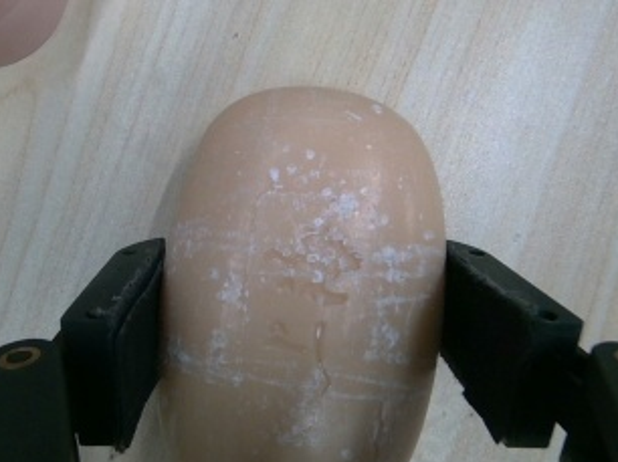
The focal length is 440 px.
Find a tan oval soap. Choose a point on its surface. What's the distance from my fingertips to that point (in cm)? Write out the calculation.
Where the fingertips would meet: pixel (298, 267), depth: about 11.2 cm
Tan oval soap: pixel (303, 279), depth: about 7.1 cm
Forward = object depth - fingertip depth = 7.1 - 11.2 = -4.1 cm
Right of the fingertips: about -0.3 cm
Down from the fingertips: about 0.0 cm
Straight-line distance = sqrt(forward^2 + right^2 + down^2) = sqrt((-4.1)^2 + (-0.3)^2 + 0.0^2) = 4.1 cm
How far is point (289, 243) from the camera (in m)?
0.072
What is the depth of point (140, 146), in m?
0.108
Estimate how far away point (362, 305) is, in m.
0.072
